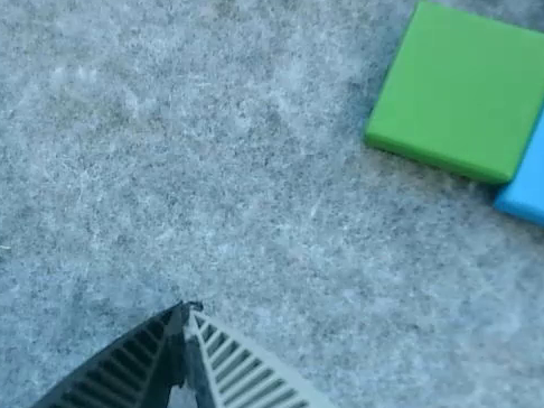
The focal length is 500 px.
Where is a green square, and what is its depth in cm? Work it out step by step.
Position in the image: (469, 79)
Edges: (390, 67), (537, 116)
Size in pixels = √((537 − 390)² + (116 − 67)²) = 155 px
Actual size ≈ 3.5 cm
Distance from the camera = focal length × actual size ÷ size in pixels = 500 × 3.5 ÷ 155 = 11.3 cm
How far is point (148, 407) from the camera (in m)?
0.10
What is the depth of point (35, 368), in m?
0.14
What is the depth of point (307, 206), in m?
0.13
